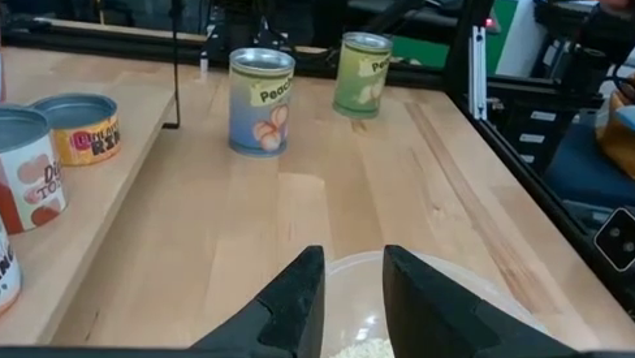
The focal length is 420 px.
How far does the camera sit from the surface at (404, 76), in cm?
Roughly 72.0 centimeters from the viewpoint.
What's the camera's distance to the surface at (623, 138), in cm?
The surface at (623, 138) sits about 123.4 centimeters away.
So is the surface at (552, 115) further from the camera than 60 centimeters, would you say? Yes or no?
Yes.
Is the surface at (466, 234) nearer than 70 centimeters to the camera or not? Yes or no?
Yes.
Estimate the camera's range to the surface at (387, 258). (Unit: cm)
Roughly 10.0 centimeters from the viewpoint.
